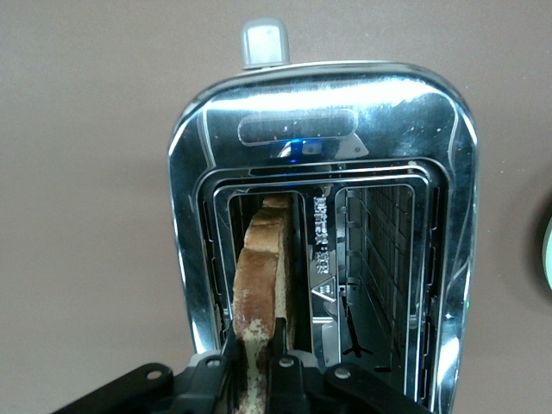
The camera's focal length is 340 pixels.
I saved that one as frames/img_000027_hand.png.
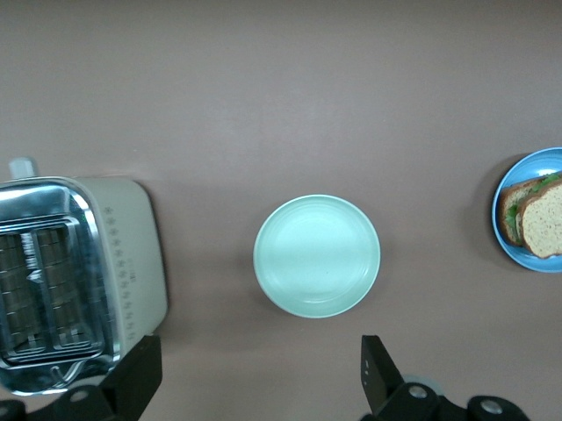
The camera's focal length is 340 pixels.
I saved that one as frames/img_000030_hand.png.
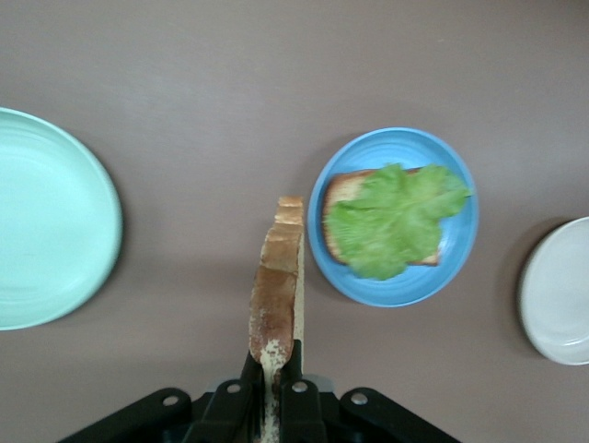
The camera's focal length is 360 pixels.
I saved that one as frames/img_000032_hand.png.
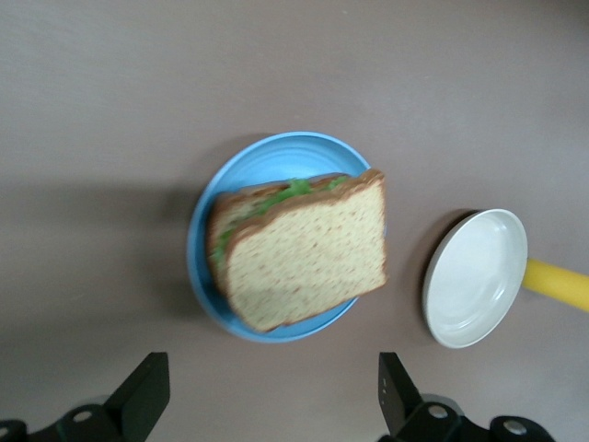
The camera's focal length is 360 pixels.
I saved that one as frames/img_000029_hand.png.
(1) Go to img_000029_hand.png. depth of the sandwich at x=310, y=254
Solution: approximately 264 millimetres
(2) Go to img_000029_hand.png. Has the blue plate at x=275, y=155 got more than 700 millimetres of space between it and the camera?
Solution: no
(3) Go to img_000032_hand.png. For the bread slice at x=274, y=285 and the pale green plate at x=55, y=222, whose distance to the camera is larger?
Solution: the pale green plate
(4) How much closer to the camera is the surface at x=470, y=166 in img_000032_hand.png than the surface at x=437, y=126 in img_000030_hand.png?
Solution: 111 millimetres
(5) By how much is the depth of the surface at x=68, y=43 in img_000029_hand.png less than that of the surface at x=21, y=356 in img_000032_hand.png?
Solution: 121 millimetres
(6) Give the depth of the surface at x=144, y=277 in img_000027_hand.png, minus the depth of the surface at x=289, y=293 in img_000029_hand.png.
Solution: 120 millimetres
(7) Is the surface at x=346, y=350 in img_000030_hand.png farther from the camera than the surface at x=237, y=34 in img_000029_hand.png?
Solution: yes
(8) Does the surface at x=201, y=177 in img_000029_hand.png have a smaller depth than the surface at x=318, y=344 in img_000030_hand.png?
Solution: yes
